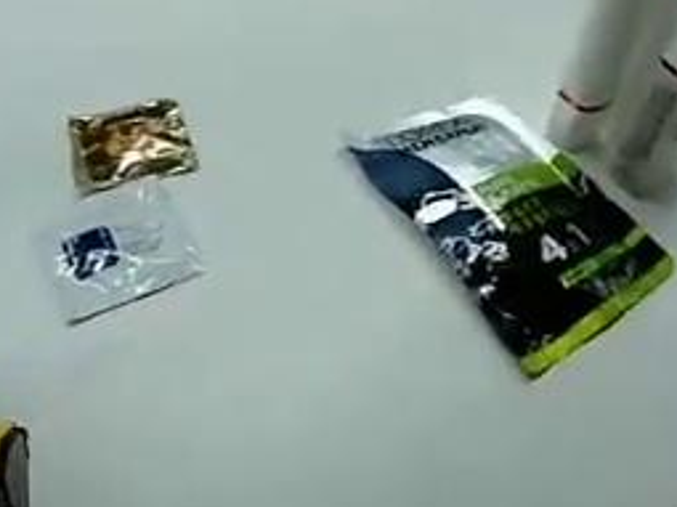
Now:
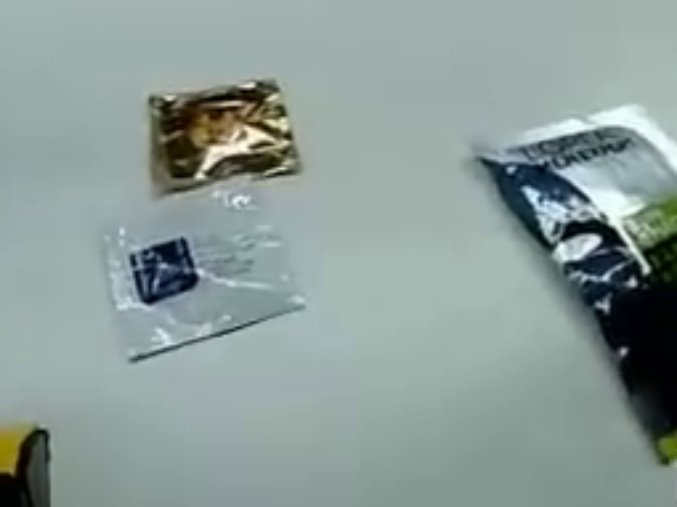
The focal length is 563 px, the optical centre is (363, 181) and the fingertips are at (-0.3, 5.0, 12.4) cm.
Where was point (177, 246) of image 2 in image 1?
[100, 233]
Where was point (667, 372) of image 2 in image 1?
[524, 306]
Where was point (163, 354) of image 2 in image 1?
[95, 317]
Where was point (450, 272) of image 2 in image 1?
[327, 239]
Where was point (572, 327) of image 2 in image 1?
[437, 278]
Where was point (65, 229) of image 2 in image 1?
[2, 236]
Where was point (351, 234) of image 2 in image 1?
[243, 215]
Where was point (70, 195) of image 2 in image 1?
[4, 207]
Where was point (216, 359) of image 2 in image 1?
[137, 318]
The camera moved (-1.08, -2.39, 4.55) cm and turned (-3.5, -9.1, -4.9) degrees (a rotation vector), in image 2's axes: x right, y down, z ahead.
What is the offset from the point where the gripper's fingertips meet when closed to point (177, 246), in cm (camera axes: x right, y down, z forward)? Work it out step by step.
In image 1: (100, 233)
Lens distortion: significant, but it mostly cancels in the depth
With the camera's turn undone = (100, 233) rotated by (3.5, 9.1, 4.9) degrees = (201, 179)
Shift in y = 179 − 246 = -67 px
Pixels from centre = 179 − 181 = -2 px
Depth = (focal length × move down − pixels from centre × move ahead) ÷ shift = (563 × (-2.39) − (-2) × 4.55) ÷ (-67) = (-1345.57 − (-9.1)) ÷ (-67) = -1336.47 ÷ (-67) = 19.9 cm
Right of the camera ≈ -6.9 cm
Down from the camera ≈ 2.4 cm
From the fingertips = (right, down, depth) − fingertips = (-6.9, 2.4, 19.9) − (-0.3, 5.0, 12.4) = (-6.6, -2.6, 7.5) cm
Between the fingers? no
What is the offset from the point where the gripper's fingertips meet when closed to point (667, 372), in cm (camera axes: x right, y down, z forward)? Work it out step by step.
In image 1: (524, 306)
Lens distortion: too large to triangulate
Depth ≈ 18.0 cm
Right of the camera ≈ 11.4 cm
Down from the camera ≈ 7.2 cm
From the fingertips = (right, down, depth) − fingertips = (11.4, 7.2, 18.0) − (-0.3, 5.0, 12.4) = (11.7, 2.2, 5.6) cm
Between the fingers? no
